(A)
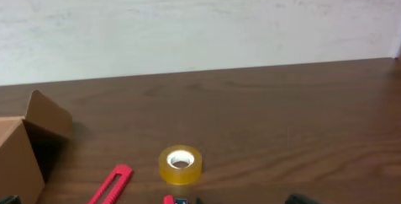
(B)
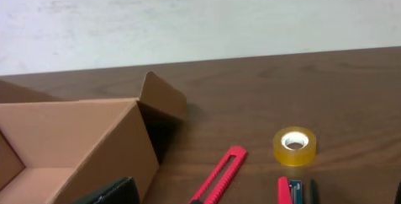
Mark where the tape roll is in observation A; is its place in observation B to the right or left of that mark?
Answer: right
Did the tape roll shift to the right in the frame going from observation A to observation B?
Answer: yes
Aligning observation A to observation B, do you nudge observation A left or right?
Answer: right
